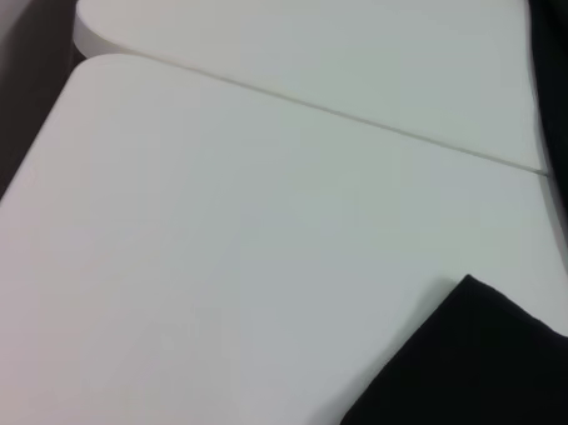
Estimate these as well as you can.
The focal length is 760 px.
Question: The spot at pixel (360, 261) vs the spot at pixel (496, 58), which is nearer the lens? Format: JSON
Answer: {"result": "spot at pixel (360, 261)"}

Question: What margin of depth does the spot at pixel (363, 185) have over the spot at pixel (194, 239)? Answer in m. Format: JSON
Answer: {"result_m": 0.055}

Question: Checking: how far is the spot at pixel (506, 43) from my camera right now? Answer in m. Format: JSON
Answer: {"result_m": 0.502}

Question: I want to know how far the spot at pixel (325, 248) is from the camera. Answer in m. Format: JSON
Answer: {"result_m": 0.311}

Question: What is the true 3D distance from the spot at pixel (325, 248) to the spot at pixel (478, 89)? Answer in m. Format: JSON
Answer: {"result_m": 0.188}

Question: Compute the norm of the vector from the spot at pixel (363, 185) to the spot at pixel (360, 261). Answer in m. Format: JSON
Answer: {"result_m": 0.050}

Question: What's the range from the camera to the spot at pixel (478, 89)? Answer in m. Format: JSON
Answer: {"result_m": 0.445}

